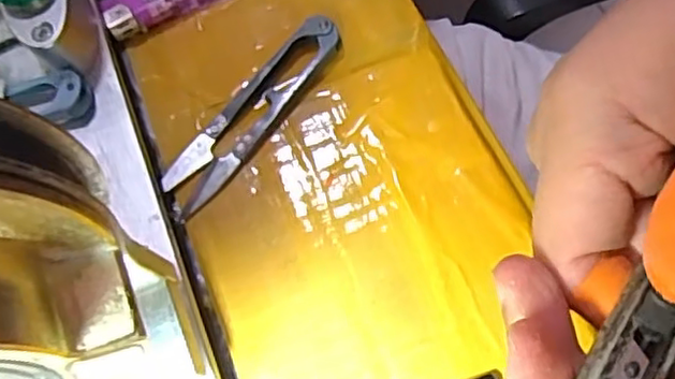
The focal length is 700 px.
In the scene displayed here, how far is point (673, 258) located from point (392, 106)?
6.12 inches

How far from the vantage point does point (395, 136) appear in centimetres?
27.9

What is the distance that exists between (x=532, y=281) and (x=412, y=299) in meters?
0.094

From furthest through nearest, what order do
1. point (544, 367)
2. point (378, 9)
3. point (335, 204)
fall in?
point (378, 9) → point (335, 204) → point (544, 367)

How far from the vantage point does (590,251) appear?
0.165m

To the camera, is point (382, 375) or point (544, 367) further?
point (382, 375)

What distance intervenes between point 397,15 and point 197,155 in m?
0.105

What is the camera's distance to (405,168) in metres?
0.272

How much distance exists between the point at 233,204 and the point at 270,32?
0.083 m

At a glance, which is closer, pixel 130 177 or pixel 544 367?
pixel 544 367

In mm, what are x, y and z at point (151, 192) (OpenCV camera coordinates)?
(-71, 1, 274)

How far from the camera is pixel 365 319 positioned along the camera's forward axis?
0.831 feet

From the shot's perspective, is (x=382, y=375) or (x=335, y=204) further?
(x=335, y=204)

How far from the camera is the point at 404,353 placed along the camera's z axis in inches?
9.73

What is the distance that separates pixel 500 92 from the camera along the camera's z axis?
0.393 meters

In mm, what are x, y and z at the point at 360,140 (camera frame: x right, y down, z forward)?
(9, -20, 281)

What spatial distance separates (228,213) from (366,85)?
0.254 feet

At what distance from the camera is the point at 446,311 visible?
0.822ft

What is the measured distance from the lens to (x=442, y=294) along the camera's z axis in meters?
0.253

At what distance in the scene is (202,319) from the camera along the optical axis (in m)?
0.256

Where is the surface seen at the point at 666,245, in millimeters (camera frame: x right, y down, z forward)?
(72, 12, 149)

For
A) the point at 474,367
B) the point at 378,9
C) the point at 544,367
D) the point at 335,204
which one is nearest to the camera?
the point at 544,367

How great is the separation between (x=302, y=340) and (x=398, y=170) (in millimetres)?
74
